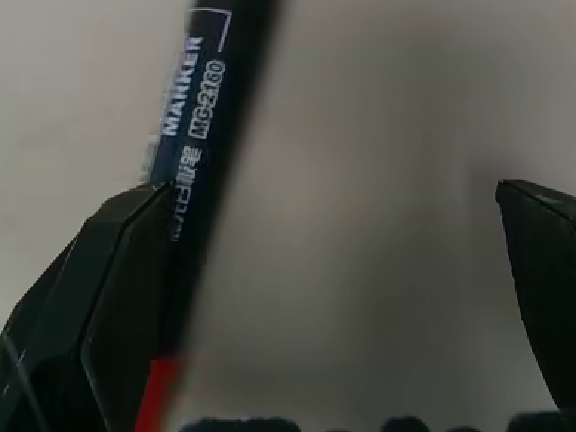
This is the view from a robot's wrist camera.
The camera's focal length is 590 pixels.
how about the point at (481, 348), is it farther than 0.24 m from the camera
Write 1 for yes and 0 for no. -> 0
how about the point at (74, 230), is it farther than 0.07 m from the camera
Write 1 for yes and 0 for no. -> 1
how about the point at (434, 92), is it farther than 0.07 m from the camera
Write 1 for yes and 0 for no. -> 1
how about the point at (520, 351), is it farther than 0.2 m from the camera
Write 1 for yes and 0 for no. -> 0
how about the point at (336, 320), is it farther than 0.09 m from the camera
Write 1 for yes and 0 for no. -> 1
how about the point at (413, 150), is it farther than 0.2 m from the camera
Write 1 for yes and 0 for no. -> 0
